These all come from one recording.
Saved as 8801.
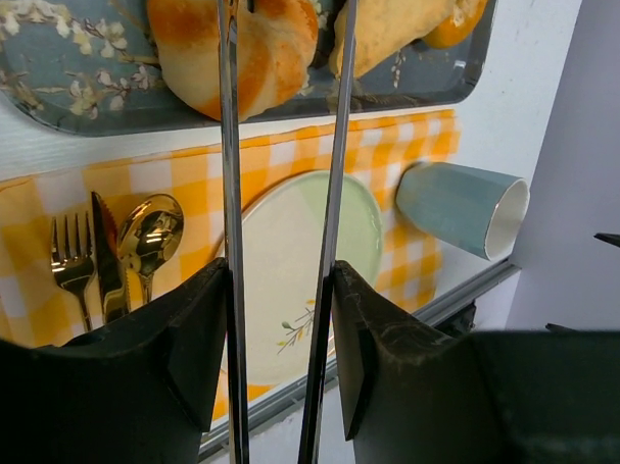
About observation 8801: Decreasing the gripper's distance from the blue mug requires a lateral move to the right.
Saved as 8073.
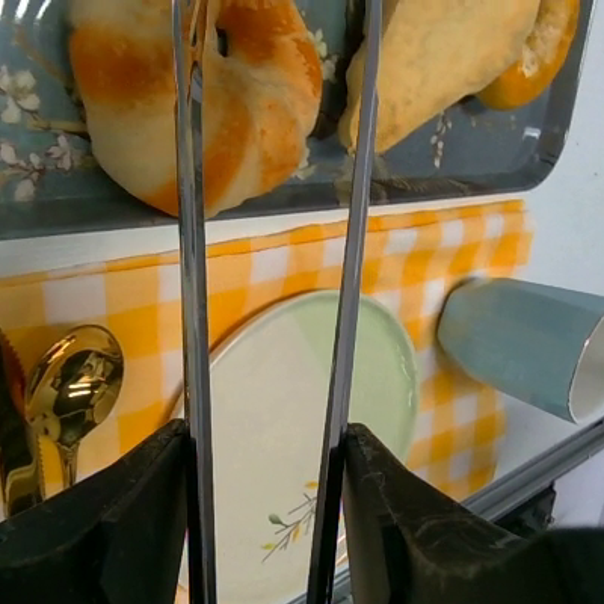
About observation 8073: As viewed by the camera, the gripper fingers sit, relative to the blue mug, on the left.
